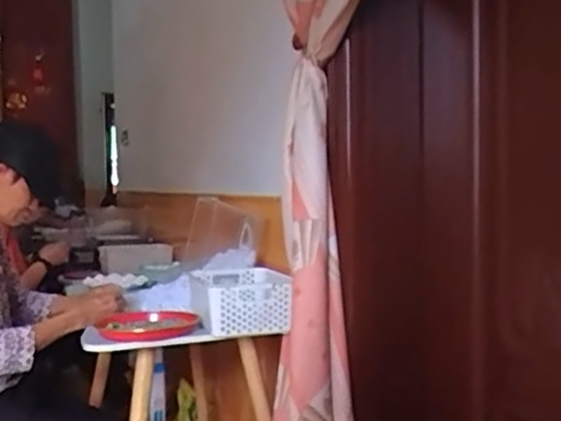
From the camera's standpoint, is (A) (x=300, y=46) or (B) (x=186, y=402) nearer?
(A) (x=300, y=46)

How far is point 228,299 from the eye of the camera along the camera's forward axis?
131.5 cm

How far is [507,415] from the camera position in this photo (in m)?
1.12

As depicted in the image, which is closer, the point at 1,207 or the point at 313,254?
the point at 313,254

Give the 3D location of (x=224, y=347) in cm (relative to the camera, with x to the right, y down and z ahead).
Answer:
(-19.7, 48.8, 227.1)

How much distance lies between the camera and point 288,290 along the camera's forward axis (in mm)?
1322

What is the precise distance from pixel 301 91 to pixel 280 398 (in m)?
0.68

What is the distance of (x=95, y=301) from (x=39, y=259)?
3.286ft

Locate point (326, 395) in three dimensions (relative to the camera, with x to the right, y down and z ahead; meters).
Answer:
(0.093, 0.372, 1.278)

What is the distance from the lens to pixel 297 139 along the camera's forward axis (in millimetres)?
1313

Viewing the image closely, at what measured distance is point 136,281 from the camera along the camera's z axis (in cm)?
191.7

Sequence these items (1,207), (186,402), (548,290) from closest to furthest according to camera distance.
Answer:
(548,290) < (1,207) < (186,402)

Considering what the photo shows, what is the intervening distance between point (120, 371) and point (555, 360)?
1.89 meters

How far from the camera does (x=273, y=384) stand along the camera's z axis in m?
1.41

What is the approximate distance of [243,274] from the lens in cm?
157.9

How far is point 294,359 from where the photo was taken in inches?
54.09

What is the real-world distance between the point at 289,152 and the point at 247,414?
46.86 inches

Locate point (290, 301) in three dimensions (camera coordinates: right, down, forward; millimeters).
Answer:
(21, 188, 1314)

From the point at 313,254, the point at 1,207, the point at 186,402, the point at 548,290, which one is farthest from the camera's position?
the point at 186,402

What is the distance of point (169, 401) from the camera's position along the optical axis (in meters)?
2.55

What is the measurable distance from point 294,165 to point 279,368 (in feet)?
1.48

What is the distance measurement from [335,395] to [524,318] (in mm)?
417

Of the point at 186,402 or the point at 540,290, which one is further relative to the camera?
the point at 186,402
